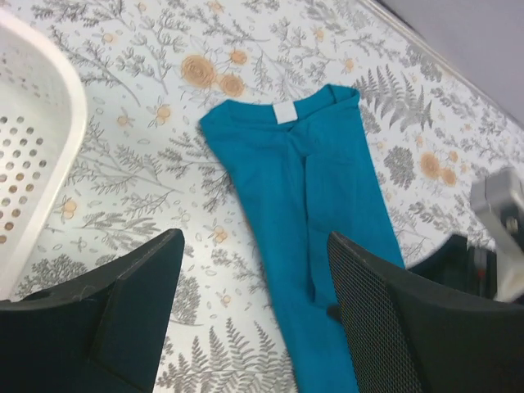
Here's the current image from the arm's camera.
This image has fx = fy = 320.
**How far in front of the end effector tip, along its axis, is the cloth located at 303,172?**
19 centimeters

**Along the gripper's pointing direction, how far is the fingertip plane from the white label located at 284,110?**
25 centimeters

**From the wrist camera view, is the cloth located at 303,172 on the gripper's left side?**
No

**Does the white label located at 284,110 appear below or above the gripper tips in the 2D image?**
Above

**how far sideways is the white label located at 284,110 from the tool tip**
Right by 4 centimeters

